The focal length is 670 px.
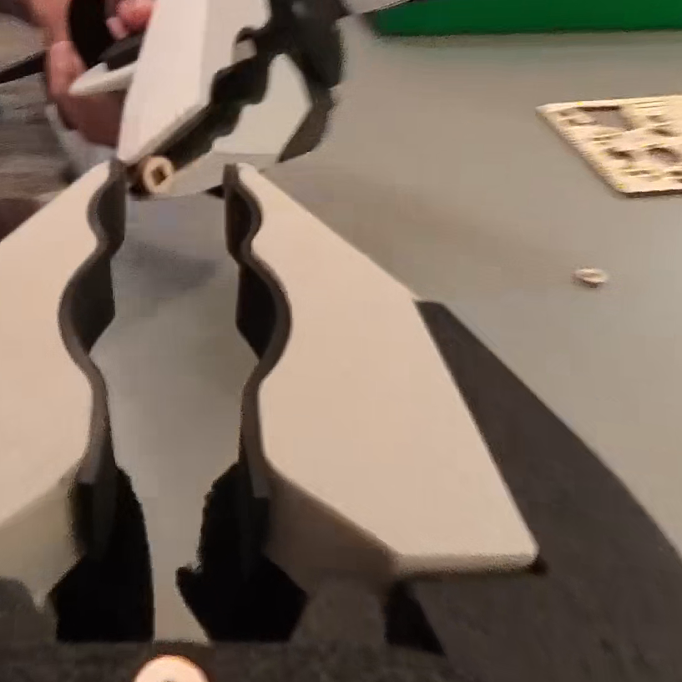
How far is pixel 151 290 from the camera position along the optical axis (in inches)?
11.73

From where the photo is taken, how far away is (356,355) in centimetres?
9.0

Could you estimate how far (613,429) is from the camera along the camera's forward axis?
29.0 centimetres

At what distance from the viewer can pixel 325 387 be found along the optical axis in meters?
0.084

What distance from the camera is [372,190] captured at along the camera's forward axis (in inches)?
14.47

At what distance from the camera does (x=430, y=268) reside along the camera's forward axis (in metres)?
0.334
